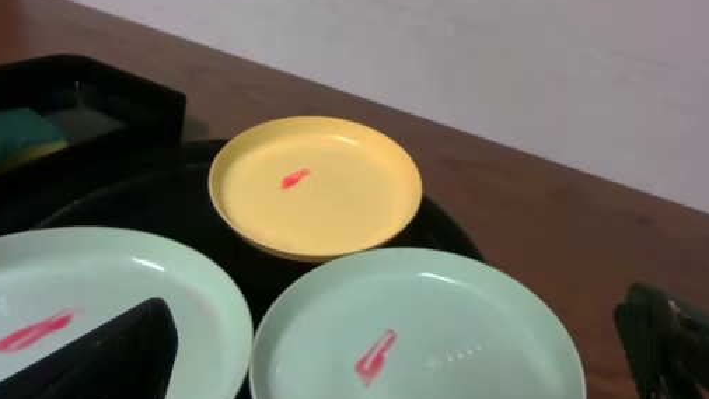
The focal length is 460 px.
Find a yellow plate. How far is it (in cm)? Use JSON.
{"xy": [314, 184], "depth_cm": 41.7}
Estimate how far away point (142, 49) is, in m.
0.671
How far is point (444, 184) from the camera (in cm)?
49.8
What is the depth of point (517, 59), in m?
0.560
